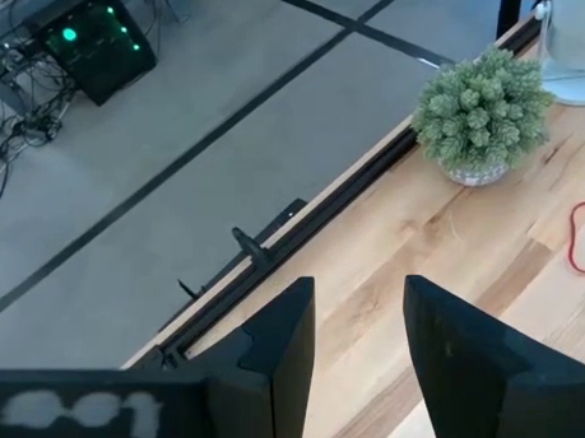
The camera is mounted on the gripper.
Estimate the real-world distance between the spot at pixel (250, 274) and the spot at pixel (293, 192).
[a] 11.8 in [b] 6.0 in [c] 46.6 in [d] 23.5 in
[c]
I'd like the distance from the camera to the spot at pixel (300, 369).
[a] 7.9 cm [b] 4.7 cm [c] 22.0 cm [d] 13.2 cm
[a]
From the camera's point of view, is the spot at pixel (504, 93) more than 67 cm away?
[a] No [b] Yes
[a]
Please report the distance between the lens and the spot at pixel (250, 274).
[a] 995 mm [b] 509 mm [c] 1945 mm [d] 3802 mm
[b]
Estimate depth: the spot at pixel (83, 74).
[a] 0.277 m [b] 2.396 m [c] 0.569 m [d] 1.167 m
[b]
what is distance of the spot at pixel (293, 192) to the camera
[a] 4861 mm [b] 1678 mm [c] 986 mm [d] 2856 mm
[b]
